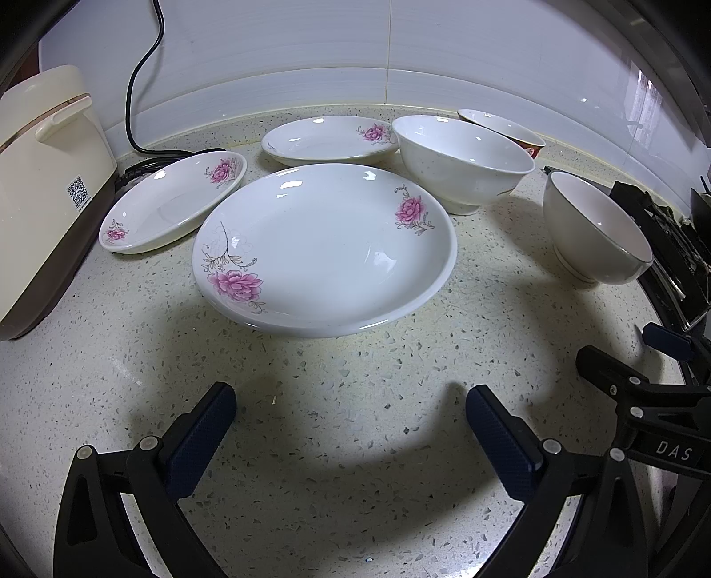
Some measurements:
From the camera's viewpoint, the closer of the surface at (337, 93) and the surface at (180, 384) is the surface at (180, 384).
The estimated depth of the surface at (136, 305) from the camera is 14.0 centimeters.
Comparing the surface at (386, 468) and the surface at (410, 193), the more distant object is the surface at (410, 193).
